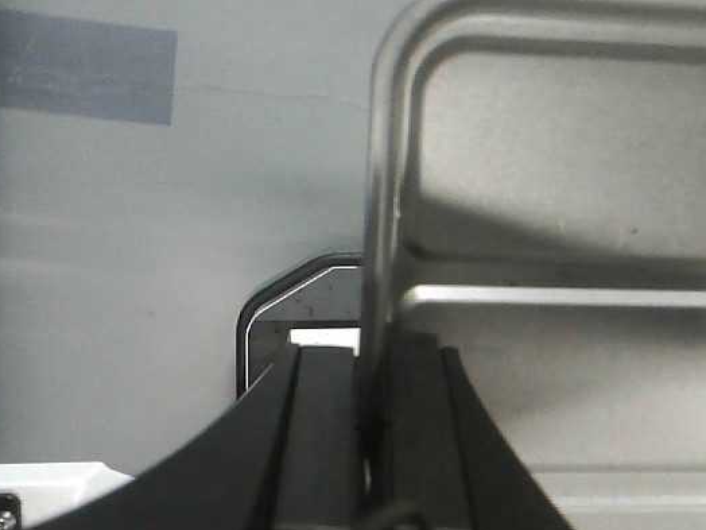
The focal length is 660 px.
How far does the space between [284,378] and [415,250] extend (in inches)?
2.00

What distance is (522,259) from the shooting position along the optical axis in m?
0.156

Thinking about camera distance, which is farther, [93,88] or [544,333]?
[93,88]

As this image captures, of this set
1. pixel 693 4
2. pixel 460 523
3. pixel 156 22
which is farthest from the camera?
pixel 156 22

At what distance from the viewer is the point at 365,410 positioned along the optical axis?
0.109 m

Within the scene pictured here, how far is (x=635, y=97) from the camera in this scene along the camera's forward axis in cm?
14.9

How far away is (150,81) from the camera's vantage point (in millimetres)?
993

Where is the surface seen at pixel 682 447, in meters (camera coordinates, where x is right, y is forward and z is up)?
(0.088, 0.179, -0.049)

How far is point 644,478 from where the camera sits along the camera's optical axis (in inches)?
7.14

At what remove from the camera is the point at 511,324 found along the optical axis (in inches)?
6.24

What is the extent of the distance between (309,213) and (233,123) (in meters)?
0.164

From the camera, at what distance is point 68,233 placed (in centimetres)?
100.1

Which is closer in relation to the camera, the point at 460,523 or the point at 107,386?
the point at 460,523

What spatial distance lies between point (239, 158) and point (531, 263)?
30.92 inches

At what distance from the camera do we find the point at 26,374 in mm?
1014

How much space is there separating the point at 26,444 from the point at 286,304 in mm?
500

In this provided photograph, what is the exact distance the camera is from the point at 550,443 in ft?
0.570

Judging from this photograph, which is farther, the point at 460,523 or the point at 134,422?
the point at 134,422

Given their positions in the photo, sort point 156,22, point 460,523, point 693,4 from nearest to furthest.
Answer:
point 460,523, point 693,4, point 156,22

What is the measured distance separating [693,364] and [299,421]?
4.58 inches

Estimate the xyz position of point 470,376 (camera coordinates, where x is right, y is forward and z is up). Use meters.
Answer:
(0.029, 0.161, -0.027)

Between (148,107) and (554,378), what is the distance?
0.943 m

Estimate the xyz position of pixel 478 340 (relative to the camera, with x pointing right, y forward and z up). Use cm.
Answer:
(3.0, 15.8, -1.8)
